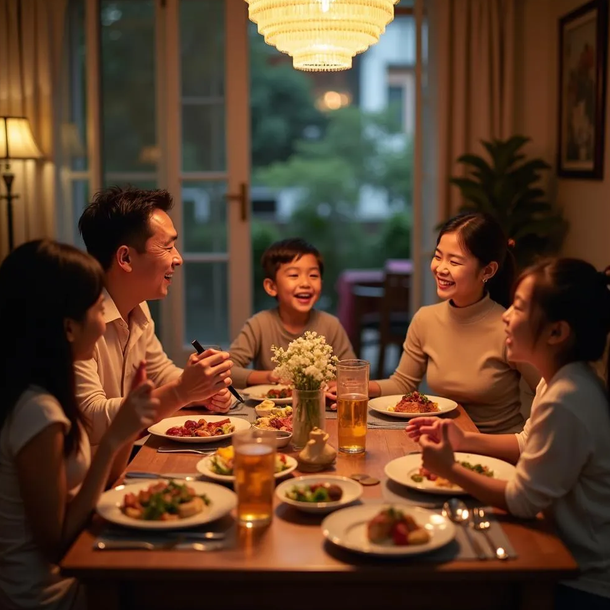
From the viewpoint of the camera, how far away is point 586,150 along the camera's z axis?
159 inches

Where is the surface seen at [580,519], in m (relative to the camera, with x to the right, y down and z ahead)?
(0.52, 0.40, 1.61)

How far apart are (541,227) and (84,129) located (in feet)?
8.52

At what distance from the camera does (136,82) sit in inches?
195

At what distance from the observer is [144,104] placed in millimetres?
4967

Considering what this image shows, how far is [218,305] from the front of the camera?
488 centimetres

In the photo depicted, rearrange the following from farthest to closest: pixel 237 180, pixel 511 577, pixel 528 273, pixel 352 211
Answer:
pixel 352 211, pixel 237 180, pixel 528 273, pixel 511 577

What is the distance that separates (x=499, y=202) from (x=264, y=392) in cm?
222

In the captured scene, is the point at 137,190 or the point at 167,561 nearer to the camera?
the point at 167,561

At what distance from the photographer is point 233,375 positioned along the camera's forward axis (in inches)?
110

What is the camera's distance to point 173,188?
4786 mm

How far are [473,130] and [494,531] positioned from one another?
3.47 m

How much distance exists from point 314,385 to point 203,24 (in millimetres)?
3250

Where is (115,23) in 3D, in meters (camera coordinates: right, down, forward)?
(-1.06, -1.58, 4.83)

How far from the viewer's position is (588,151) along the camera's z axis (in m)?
4.01

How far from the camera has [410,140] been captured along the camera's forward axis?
10058mm

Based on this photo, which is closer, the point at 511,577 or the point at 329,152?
the point at 511,577

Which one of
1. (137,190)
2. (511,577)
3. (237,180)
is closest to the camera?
(511,577)

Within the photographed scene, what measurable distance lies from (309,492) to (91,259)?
2.00ft

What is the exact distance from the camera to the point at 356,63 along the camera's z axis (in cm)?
1091

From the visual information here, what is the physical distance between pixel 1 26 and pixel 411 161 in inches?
233

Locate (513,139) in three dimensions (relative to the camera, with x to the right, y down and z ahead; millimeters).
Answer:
(1043, -824, 4291)

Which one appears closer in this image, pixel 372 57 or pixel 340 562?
pixel 340 562
